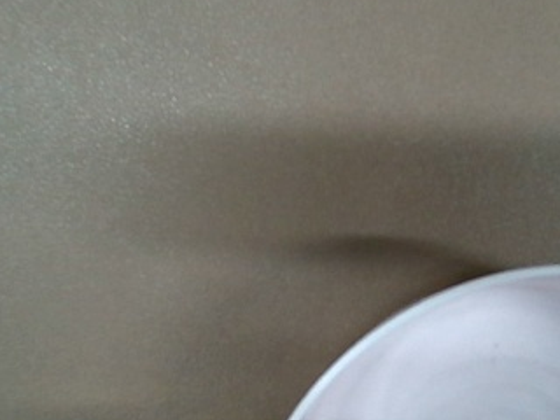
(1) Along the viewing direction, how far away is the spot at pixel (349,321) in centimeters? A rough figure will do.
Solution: Approx. 16 cm.
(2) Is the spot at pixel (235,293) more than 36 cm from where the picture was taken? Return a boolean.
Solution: False
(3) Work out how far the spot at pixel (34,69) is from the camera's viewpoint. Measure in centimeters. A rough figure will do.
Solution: Approx. 16 cm.
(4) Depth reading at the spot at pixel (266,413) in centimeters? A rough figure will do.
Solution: Approx. 16 cm.
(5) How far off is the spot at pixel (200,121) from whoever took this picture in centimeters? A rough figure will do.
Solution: Approx. 16 cm.
